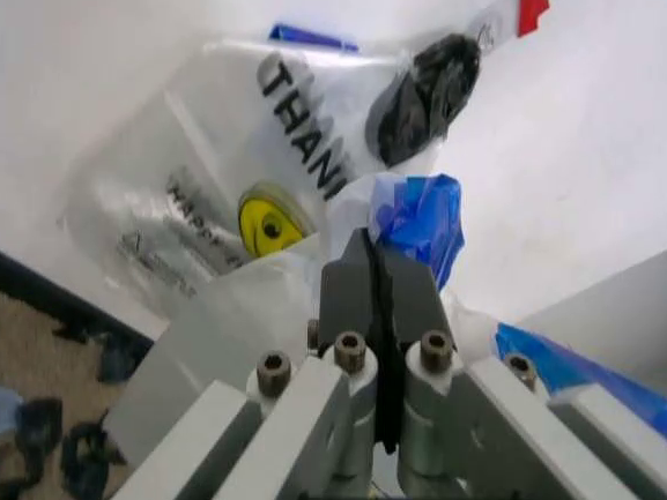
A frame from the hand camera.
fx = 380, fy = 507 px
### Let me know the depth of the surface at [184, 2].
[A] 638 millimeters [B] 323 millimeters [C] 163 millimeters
B

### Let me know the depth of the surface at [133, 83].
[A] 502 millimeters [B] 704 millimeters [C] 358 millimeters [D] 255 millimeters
C

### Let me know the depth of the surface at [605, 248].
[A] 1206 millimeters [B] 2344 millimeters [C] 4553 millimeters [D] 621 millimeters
D

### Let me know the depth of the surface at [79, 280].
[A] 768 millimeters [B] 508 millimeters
B

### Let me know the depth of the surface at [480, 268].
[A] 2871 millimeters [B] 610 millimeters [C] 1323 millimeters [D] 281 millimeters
B

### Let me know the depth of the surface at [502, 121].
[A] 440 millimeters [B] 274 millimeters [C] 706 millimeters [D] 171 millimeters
A

